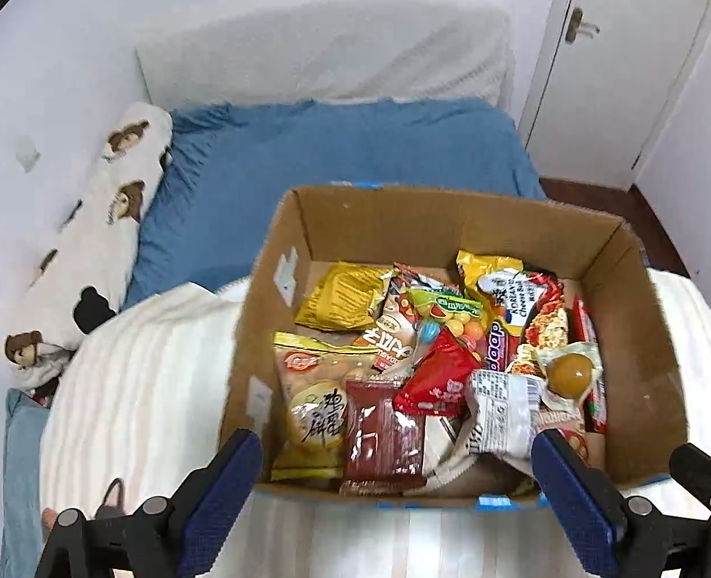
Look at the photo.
The estimated depth of the yellow packet at x=344, y=297 from the camera is 0.32 m.
In camera coordinates, the sheet at x=335, y=154 has a depth of 1.07 m.
The depth of the bright red triangular pouch at x=439, y=380 is 0.24 m.
Measured from the camera, the blanket at x=422, y=573 is 0.21 m away.
The estimated depth of the brown cardboard box at x=645, y=343 from the camera is 0.23 m.
The camera is separated from the dark red sachet at x=381, y=435 by 0.24 m.
